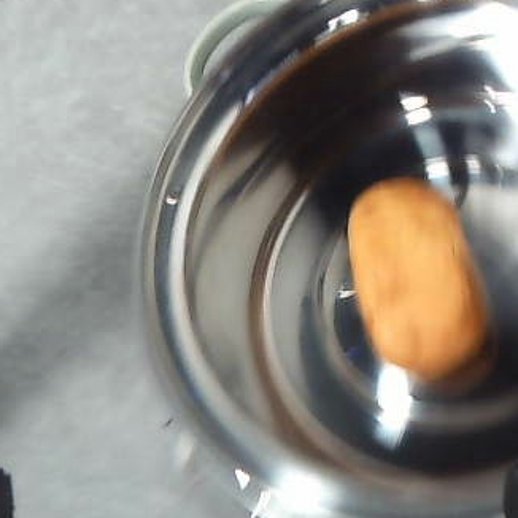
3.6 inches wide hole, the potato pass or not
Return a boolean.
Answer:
True
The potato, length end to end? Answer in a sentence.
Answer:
It comes to about 3.7 inches.
